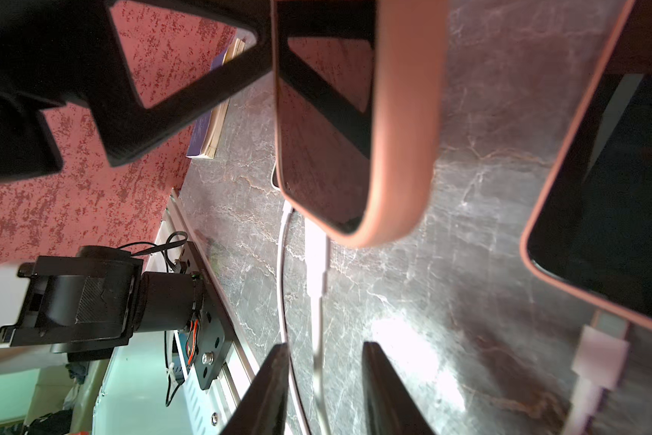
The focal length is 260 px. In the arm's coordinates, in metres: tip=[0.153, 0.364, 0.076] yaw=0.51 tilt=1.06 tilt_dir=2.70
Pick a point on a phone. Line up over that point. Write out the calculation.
Phone: at (605, 240)
Spot straight below the gripper: (409, 344)
Gap right in the image ≈ 0.082 m
Gap up in the image ≈ 0.039 m
Image right, in the arm's axes = (cos(yaw), sin(yaw)) = (cos(0.51), sin(0.51)) = (0.873, 0.488)
Image up, in the arm's axes = (-sin(yaw), cos(yaw)) = (-0.488, 0.873)
Move = gap right * image right + gap up * image up = 0.082 * (0.873, 0.488) + 0.039 * (-0.488, 0.873) = (0.053, 0.074) m
New position = tip + move = (0.153, 0.364) + (0.053, 0.074) = (0.206, 0.438) m
Length of the move = sqrt(0.053^2 + 0.074^2) = 0.091 m
Lined up already (within 0.02 m)? 0.091 >= 0.02, so no
